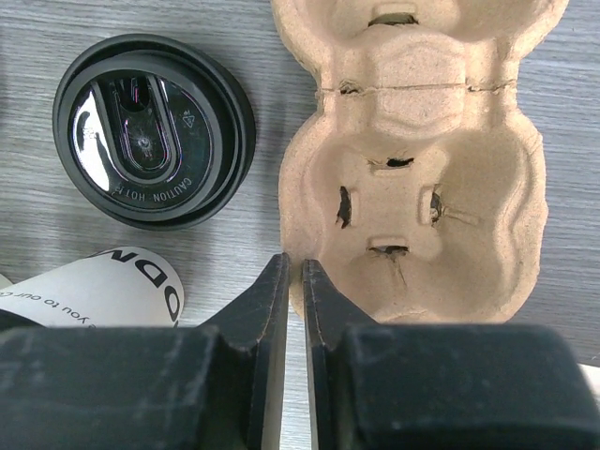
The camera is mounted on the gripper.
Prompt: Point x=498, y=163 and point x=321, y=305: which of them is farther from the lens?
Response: Point x=498, y=163

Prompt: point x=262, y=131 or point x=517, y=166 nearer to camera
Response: Point x=517, y=166

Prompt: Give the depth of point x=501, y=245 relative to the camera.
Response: 14.9 cm

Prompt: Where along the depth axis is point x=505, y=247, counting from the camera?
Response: 14.8 cm

